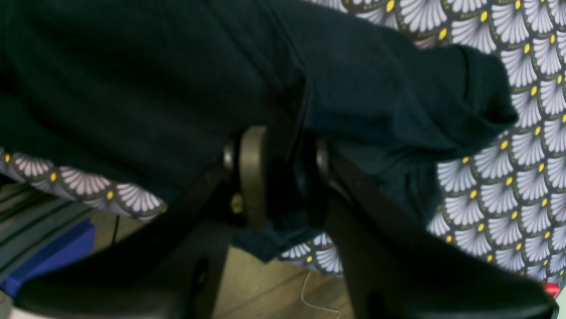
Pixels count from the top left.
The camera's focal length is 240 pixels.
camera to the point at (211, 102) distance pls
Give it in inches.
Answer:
5.6 inches
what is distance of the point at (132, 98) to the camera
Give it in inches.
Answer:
5.5 inches
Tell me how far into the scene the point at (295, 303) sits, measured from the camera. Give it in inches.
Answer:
35.8 inches
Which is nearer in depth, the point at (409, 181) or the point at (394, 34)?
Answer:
The point at (394, 34)
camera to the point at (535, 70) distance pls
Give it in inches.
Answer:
6.1 inches
